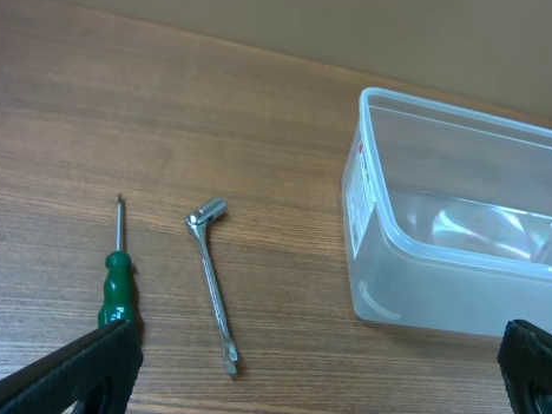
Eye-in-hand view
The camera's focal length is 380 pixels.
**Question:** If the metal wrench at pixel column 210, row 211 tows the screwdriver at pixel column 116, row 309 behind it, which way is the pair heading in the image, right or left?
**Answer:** right

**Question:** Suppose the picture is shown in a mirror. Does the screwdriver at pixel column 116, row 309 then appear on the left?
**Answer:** no

